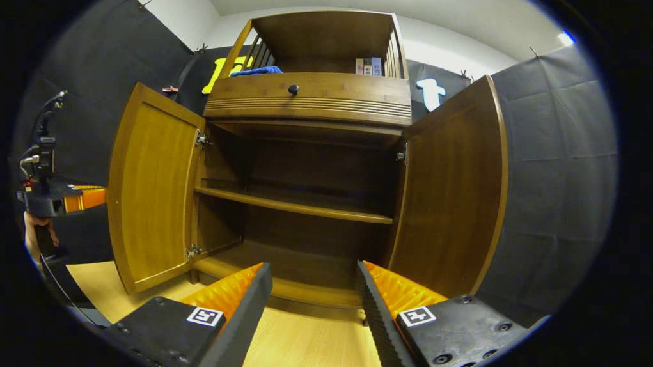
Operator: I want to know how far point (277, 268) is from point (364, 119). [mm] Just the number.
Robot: 614
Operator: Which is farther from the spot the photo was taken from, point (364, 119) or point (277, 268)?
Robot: point (277, 268)
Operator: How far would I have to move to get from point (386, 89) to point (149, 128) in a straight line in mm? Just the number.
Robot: 554
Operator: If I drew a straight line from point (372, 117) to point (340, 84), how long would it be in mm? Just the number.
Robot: 133
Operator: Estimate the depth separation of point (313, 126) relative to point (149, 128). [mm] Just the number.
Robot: 187
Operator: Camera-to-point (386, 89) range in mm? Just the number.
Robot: 442
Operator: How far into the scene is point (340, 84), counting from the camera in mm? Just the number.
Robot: 458
